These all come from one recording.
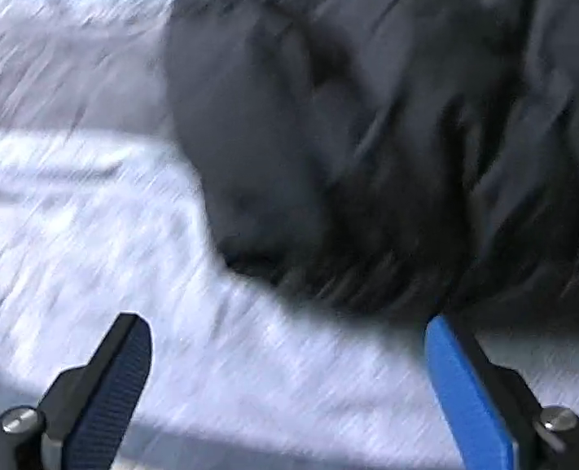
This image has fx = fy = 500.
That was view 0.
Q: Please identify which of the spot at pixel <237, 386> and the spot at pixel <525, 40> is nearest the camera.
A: the spot at pixel <525, 40>
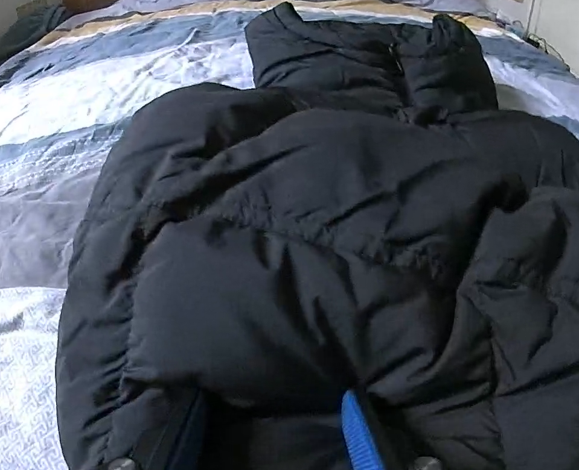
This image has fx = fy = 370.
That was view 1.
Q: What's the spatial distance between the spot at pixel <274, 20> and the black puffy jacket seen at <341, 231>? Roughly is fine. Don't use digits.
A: thirty-six centimetres
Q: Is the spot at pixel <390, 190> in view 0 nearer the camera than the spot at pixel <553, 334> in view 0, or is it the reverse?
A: the spot at pixel <390, 190> in view 0
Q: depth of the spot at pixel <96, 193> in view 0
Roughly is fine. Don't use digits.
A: twenty-eight centimetres
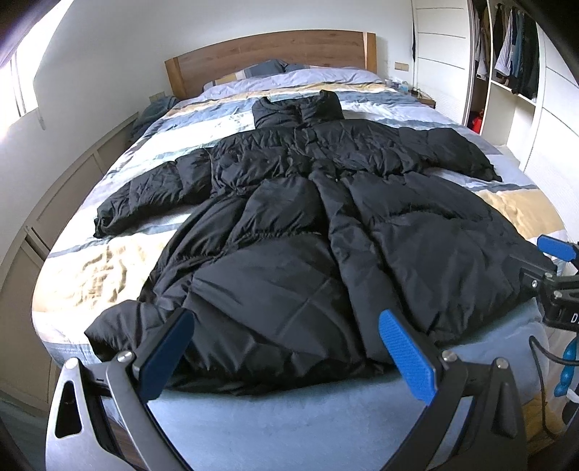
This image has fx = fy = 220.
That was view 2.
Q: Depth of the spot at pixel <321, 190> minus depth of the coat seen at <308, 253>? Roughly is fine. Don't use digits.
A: ten centimetres
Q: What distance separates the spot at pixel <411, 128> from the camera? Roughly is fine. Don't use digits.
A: fifty-one centimetres
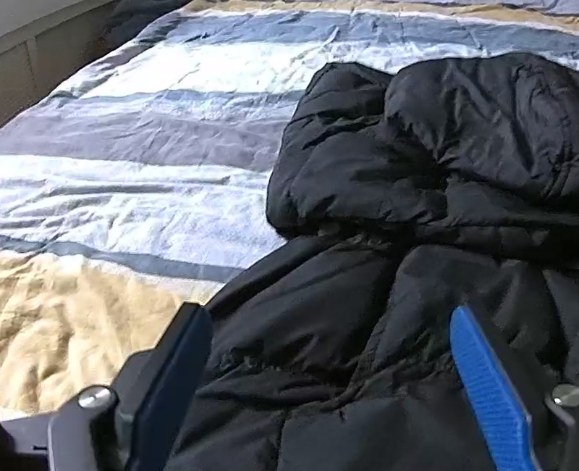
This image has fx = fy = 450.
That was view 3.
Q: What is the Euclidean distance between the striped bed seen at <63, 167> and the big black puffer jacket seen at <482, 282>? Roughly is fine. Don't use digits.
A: fifty-three centimetres
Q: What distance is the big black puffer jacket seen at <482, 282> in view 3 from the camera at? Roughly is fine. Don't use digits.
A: twenty-seven centimetres
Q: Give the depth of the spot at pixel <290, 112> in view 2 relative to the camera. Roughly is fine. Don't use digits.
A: fifty-nine centimetres
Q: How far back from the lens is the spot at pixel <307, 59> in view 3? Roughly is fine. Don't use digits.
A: eighty-four centimetres
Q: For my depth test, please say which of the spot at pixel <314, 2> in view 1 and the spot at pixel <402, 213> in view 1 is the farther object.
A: the spot at pixel <314, 2> in view 1
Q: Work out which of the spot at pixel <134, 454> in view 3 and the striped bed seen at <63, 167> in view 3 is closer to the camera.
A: the spot at pixel <134, 454> in view 3
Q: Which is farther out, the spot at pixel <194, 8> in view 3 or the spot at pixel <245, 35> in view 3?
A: the spot at pixel <194, 8> in view 3
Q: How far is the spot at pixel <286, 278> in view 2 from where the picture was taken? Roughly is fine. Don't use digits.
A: twenty centimetres
